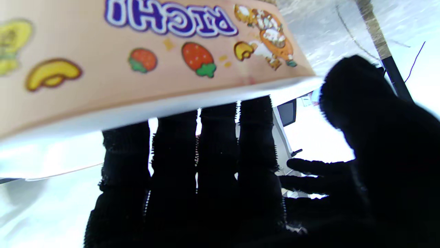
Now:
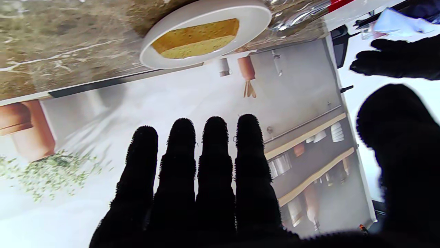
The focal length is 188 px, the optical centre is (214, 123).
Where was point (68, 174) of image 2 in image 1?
out of view
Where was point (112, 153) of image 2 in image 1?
out of view
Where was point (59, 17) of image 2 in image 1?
out of view
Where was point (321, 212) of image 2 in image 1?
out of view
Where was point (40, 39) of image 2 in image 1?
out of view
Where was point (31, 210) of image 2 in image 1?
out of view
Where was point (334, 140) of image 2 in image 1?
hidden
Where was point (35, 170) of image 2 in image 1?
out of view
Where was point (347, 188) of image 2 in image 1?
out of view
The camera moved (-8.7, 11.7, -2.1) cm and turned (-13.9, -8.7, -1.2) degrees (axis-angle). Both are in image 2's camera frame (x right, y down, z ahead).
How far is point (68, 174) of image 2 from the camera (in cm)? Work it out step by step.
In image 1: out of view, so can't triangulate
Depth ≈ 54.1 cm
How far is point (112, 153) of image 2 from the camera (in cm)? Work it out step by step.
In image 1: out of view, so can't triangulate
Depth ≈ 59.3 cm
